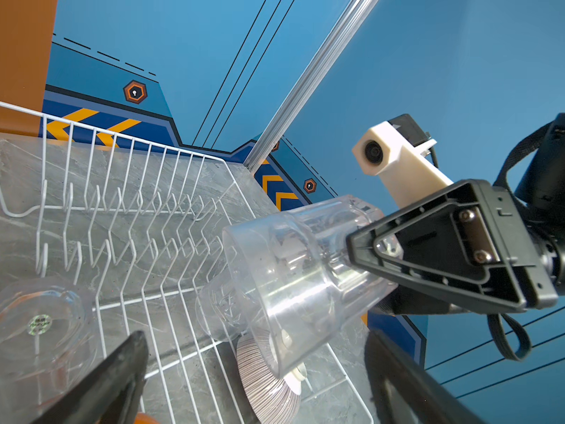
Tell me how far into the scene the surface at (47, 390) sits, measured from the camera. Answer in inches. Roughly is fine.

Approximately 6 in.

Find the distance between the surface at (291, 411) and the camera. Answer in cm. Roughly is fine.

29 cm from the camera.

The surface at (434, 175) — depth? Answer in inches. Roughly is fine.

About 7 in from the camera.

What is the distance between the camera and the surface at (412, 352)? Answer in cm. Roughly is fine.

Approximately 67 cm.

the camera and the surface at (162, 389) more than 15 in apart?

No

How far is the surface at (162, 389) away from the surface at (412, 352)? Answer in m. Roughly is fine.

It comes to 0.65 m.

